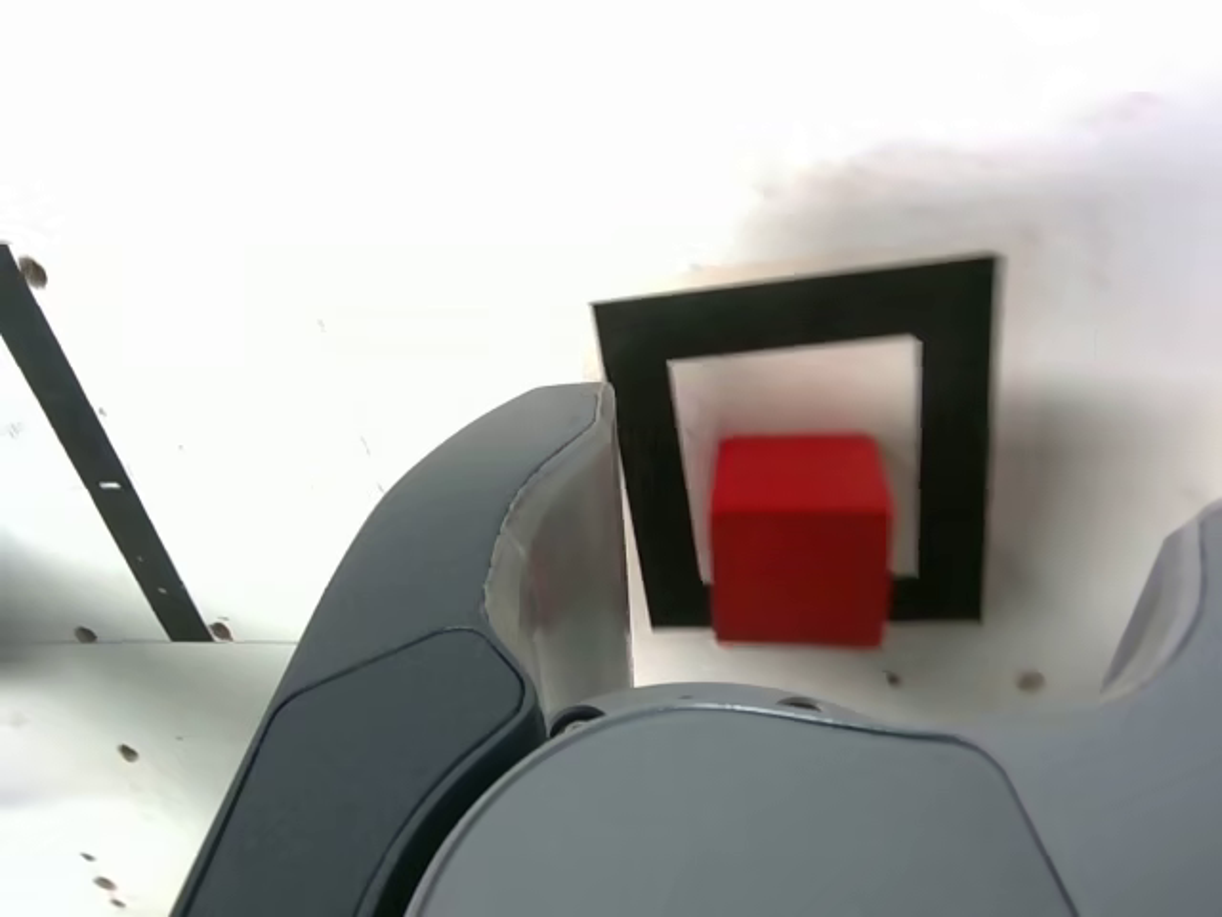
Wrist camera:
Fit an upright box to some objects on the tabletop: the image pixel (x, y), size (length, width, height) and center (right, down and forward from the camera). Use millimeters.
- red cube: [800, 524], [40, 38, 41], [47, 18, 190] mm

